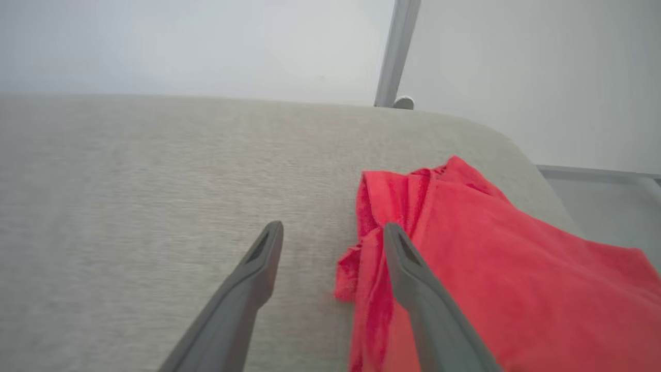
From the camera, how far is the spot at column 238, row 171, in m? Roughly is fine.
~0.22 m.
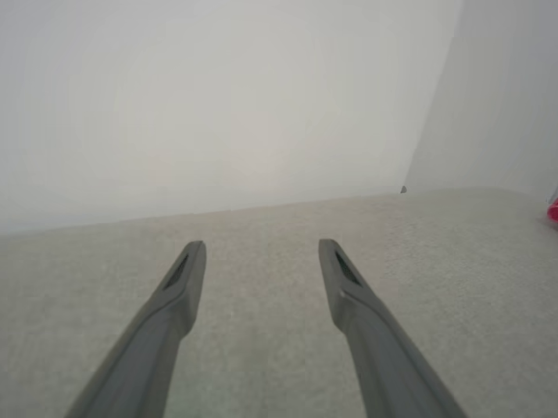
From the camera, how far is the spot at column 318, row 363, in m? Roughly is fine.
~0.19 m.
